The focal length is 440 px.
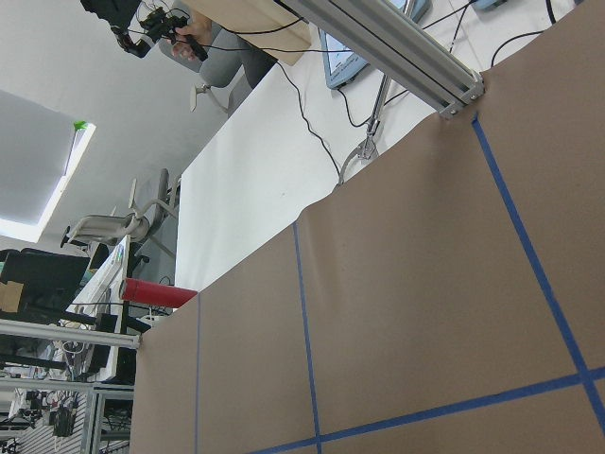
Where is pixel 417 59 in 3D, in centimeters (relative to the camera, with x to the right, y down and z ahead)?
(13.9, -20.4, 53.6)

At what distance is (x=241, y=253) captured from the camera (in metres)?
1.232

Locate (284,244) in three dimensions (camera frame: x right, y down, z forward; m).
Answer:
(-0.040, 0.038, 0.889)

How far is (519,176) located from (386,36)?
23.1 cm

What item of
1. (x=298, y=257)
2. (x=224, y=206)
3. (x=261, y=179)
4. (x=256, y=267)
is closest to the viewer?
(x=298, y=257)

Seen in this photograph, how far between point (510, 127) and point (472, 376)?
0.312 meters

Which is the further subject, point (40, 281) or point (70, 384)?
point (40, 281)

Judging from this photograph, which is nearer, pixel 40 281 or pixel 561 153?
pixel 561 153

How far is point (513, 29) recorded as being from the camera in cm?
71.5

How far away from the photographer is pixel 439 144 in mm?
639

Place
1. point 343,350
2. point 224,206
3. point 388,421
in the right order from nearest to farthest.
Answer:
1. point 388,421
2. point 343,350
3. point 224,206

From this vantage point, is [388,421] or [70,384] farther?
[70,384]

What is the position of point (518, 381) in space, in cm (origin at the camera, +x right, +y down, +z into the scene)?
(23.1, 16.8, 46.9)

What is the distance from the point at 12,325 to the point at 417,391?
3.597 ft

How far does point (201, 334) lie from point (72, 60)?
7.690 feet

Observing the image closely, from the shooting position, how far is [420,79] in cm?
56.4

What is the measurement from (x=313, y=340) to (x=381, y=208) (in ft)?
0.823

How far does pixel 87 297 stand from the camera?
95.12 inches

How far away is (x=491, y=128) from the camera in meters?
0.577

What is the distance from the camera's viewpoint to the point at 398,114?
87.4 cm

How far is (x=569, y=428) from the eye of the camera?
42.0 centimetres

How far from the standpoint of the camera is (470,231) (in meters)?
0.562
